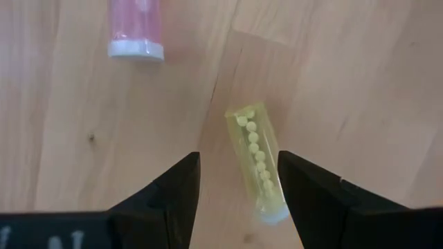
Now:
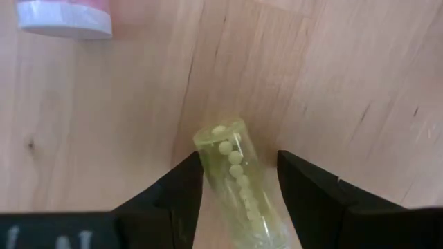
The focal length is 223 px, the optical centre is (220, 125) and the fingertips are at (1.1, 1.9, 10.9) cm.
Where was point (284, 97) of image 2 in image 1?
[284, 106]
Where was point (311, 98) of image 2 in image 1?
[305, 107]
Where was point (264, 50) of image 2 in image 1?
[269, 72]
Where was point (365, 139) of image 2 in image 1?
[346, 140]
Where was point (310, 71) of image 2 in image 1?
[303, 87]
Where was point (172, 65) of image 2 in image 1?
[202, 81]
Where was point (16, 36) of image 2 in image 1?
[92, 59]
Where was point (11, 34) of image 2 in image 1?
[91, 58]
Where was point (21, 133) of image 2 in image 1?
[84, 129]
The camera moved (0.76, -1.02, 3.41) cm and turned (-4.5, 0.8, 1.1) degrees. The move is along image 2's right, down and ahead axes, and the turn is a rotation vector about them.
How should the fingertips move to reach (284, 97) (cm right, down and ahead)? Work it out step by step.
Same point in image 1: (284, 106)
Lens distortion: small
With the camera's turn undone = (284, 106) rotated by (4.5, -0.8, -1.1) degrees = (281, 87)
Parallax in y = 87 - 97 = -10 px
Pixels from centre = 87 - 125 = -38 px
Depth = (focal length × move down - pixels from centre × move ahead) / parallax = (223 × (-1.02) - (-38) × 3.41) / (-10) = (-227.46 - (-129.58)) / (-10) = -97.88 / (-10) = 9.8 cm
Right of the camera = (x - centre x) × depth / focal length = (284 - 220) × 9.8 / 223 = 2.8 cm
Down from the camera = (y - centre y) × depth / focal length = (97 - 125) × 9.8 / 223 = -1.2 cm
Offset = (right, down, depth) - fingertips = (2.8, -1.2, 9.8) - (1.1, 1.9, 10.9) = (1.7, -3.1, -1.1) cm
Is that point where the fingertips would close? no
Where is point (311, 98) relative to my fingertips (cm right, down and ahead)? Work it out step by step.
Same point in image 1: (305, 107)
Lens distortion: small
With the camera's turn undone = (305, 107) rotated by (4.5, -0.8, -1.1) degrees = (302, 88)
Parallax in y = 88 - 98 = -10 px
Pixels from centre = 88 - 125 = -37 px
Depth = (focal length × move down - pixels from centre × move ahead) / parallax = (223 × (-1.02) - (-37) × 3.41) / (-10) = (-227.46 - (-126.17)) / (-10) = -101.29 / (-10) = 10.1 cm
Right of the camera = (x - centre x) × depth / focal length = (311 - 220) × 10.1 / 223 = 4.1 cm
Down from the camera = (y - centre y) × depth / focal length = (98 - 125) × 10.1 / 223 = -1.2 cm
Offset = (right, down, depth) - fingertips = (4.1, -1.2, 10.1) - (1.1, 1.9, 10.9) = (3.0, -3.1, -0.8) cm
Is that point where the fingertips would close? no
